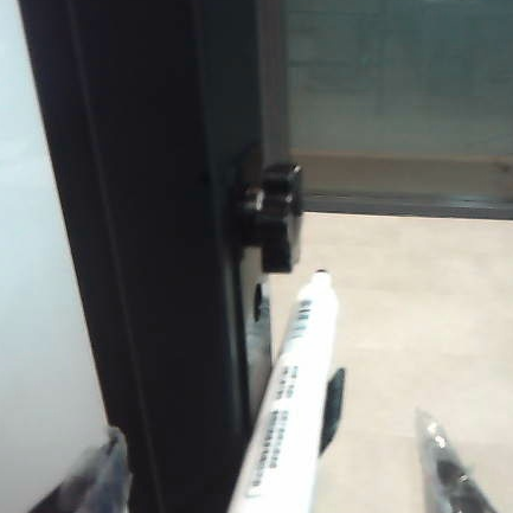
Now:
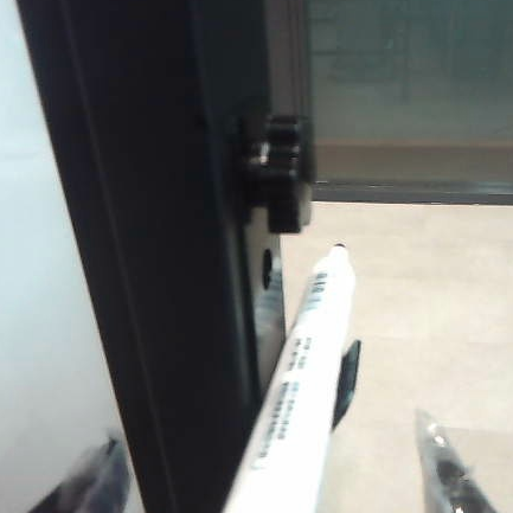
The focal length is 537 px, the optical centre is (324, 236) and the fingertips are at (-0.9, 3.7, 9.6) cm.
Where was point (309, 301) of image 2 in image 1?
[295, 329]
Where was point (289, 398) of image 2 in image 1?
[279, 427]
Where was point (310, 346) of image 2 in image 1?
[297, 374]
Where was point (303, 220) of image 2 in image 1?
[294, 260]
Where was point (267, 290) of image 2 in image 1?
[257, 321]
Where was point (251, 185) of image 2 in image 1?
[247, 227]
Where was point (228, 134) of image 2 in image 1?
[227, 184]
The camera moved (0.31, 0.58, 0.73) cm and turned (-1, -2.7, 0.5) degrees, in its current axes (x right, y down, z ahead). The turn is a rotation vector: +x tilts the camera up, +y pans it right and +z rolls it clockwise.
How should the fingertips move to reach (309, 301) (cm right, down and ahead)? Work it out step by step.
Match in image 1: (295, 329)
Lens distortion: small
Corrected for the turn = (295, 329) rotated by (1, 2.7, -0.5) degrees = (321, 319)
Disparity in y = 319 − 301 = 18 px
Pixels from centre = 319 − 236 = 83 px
Depth = (focal length × move down − pixels from centre × move ahead) ÷ disparity = (537 × 0.58 − 83 × 0.73) ÷ 18 = (311.46 − 60.59) ÷ 18 = 250.87 ÷ 18 = 13.9 cm
Right of the camera = (x − centre x) × depth ÷ focal length = (309 − 324) × 13.9 ÷ 537 = -0.4 cm
Down from the camera = (y − centre y) × depth ÷ focal length = (301 − 236) × 13.9 ÷ 537 = 1.7 cm
From the fingertips = (right, down, depth) − fingertips = (-0.4, 1.7, 13.9) − (-0.9, 3.7, 9.6) = (0.5, -2.0, 4.3) cm
Between the fingers? no
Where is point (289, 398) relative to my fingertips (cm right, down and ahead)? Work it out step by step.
Match in image 1: (279, 427)
Lens distortion: small
Corrected for the turn = (279, 427) rotated by (1, 2.7, -0.5) degrees = (306, 416)
Disparity in y = 416 − 398 = 18 px
Pixels from centre = 416 − 236 = 180 px
Depth = (focal length × move down − pixels from centre × move ahead) ÷ disparity = (537 × 0.58 − 180 × 0.73) ÷ 18 = (311.46 − 131.4) ÷ 18 = 180.06 ÷ 18 = 10.0 cm
Right of the camera = (x − centre x) × depth ÷ focal length = (289 − 324) × 10.0 ÷ 537 = -0.7 cm
Down from the camera = (y − centre y) × depth ÷ focal length = (398 − 236) × 10.0 ÷ 537 = 3.0 cm
From the fingertips = (right, down, depth) − fingertips = (-0.7, 3.0, 10.0) − (-0.9, 3.7, 9.6) = (0.2, -0.7, 0.4) cm
Between the fingers? maybe
